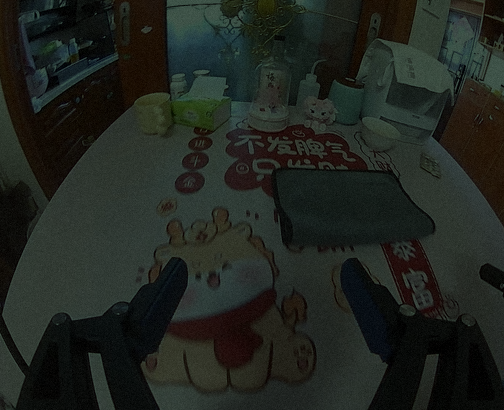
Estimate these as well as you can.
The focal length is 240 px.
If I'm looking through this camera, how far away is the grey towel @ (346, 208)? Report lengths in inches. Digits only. 15.0
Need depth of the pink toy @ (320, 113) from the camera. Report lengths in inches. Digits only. 22.8
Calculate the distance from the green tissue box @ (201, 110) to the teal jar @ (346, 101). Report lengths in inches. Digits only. 16.2
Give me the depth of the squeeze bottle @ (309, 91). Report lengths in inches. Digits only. 23.9
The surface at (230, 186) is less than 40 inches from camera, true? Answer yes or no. yes
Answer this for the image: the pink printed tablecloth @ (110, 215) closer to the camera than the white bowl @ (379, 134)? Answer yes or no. yes
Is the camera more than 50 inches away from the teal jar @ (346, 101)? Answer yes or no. no
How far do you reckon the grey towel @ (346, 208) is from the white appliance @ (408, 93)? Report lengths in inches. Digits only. 17.6
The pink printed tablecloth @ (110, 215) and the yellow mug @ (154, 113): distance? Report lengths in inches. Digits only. 10.4
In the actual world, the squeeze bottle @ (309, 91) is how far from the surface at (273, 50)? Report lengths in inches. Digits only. 6.3
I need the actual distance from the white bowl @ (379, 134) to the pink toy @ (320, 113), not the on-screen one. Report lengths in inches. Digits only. 7.0
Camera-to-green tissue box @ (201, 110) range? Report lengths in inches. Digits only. 20.6
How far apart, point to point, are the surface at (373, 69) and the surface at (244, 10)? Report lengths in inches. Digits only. 16.8
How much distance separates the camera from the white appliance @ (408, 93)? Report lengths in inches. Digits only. 20.0
